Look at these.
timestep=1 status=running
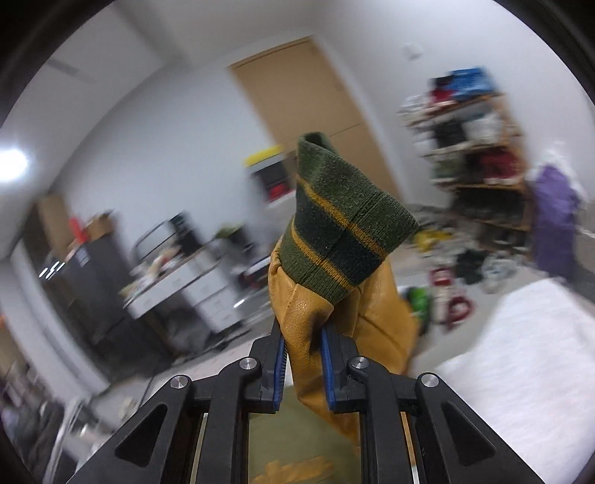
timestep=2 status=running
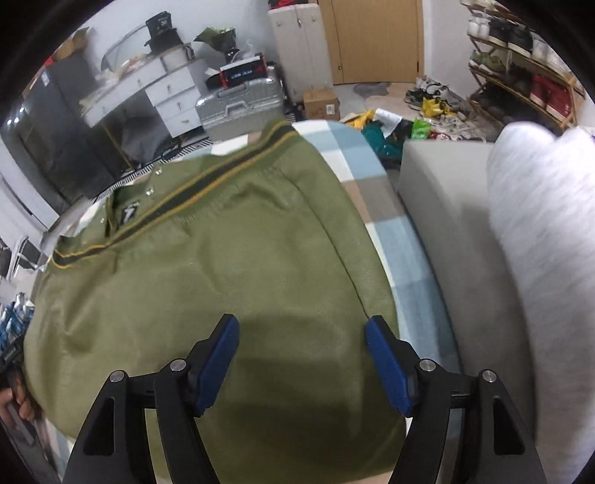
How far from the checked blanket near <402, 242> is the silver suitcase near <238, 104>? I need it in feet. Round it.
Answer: 4 ft
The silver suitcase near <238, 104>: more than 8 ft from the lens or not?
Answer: nope
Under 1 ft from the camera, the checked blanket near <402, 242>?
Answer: yep
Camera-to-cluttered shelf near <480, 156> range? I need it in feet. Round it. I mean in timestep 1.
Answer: 3 ft
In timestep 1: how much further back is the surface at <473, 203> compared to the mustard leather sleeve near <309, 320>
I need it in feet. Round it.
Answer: 3 ft
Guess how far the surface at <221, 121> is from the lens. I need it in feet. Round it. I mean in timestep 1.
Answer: 6 ft
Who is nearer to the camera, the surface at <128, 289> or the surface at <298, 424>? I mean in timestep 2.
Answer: the surface at <298, 424>
